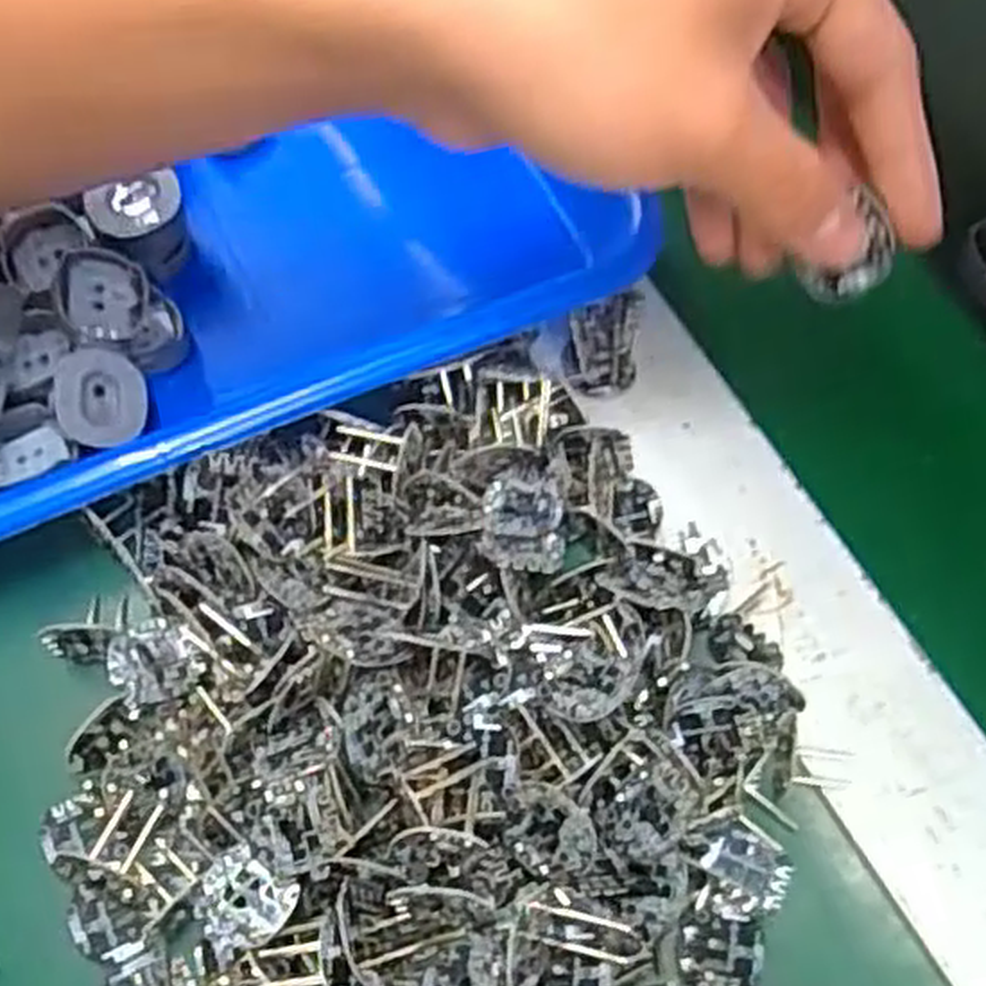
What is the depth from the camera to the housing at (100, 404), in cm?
31.4
